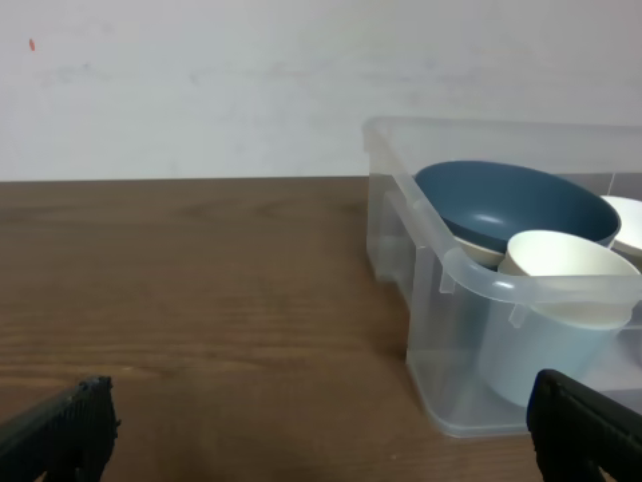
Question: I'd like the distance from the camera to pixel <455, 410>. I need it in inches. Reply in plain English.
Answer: From the lens, pixel <455, 410> is about 10.8 inches away.

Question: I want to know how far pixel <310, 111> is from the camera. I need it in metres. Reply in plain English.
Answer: Looking through the camera, pixel <310, 111> is about 0.574 metres away.

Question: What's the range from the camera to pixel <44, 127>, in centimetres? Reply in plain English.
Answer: Measured from the camera, pixel <44, 127> is 52.8 centimetres away.

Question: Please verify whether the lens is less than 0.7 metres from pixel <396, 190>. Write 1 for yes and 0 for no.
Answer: 1

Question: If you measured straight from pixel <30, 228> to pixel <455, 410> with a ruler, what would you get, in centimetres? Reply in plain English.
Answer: From pixel <30, 228> to pixel <455, 410> it is 46.1 centimetres.

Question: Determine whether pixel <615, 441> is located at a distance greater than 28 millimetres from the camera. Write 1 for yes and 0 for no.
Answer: 1

